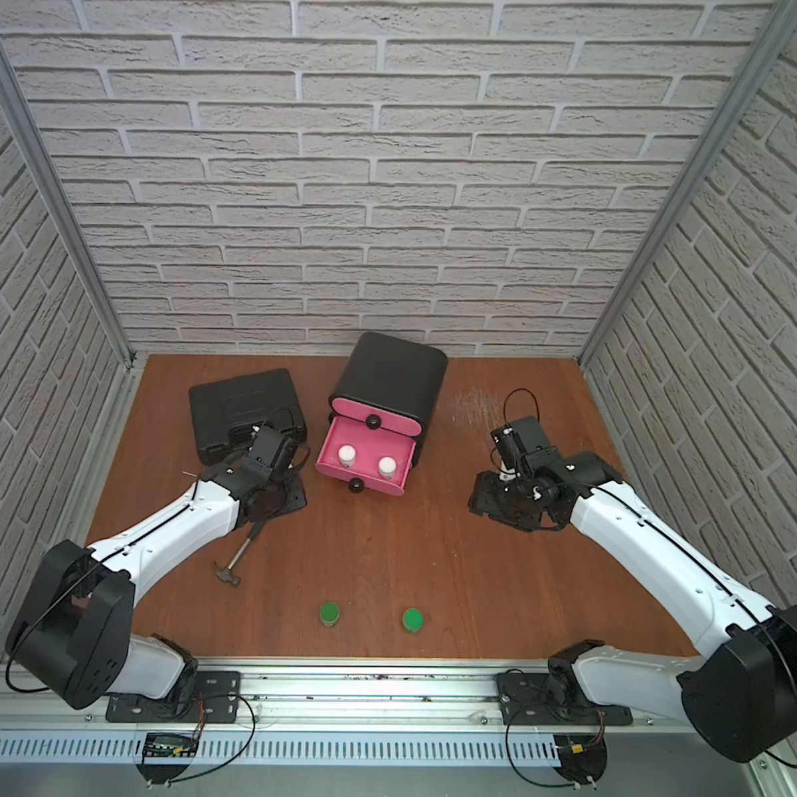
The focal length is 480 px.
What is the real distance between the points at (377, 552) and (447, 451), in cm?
28.2
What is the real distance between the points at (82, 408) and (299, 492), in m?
0.59
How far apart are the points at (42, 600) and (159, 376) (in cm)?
81.3
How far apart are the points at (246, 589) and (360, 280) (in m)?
0.69
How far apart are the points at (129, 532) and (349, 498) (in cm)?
54.5
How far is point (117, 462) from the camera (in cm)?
103.1
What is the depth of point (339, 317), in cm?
117.8
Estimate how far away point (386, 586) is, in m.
0.87
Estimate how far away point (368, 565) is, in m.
0.90
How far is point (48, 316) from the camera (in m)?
0.93
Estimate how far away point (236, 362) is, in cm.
122.4
